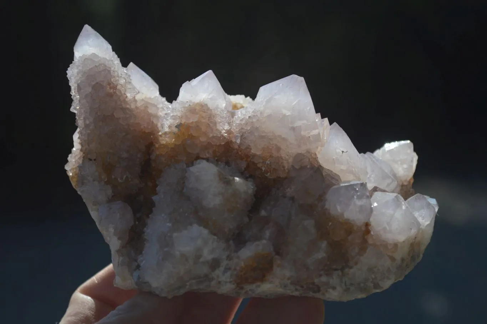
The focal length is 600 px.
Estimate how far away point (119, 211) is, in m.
0.189
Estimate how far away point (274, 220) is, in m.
0.187
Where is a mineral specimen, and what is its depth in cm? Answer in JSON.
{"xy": [238, 186], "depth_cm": 18.4}
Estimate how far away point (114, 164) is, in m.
0.193
